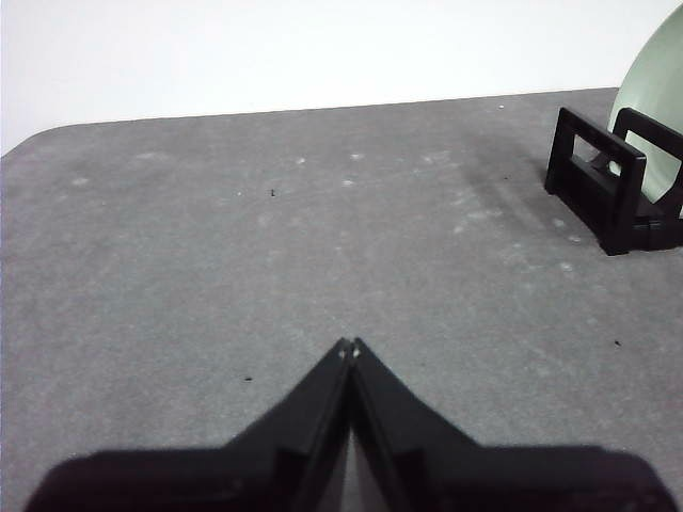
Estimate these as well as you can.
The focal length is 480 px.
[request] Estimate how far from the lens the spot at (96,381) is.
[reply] 11.0 in
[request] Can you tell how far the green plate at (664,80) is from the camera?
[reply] 17.0 in
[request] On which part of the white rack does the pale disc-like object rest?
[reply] The rack is black, not white.
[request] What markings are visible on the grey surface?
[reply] Scattered pale spots and small dark specks.
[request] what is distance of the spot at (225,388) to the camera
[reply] 10.6 in
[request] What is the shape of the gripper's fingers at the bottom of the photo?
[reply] The fingers taper inward to narrow tips that meet in the middle.
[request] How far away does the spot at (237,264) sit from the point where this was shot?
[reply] 14.7 in
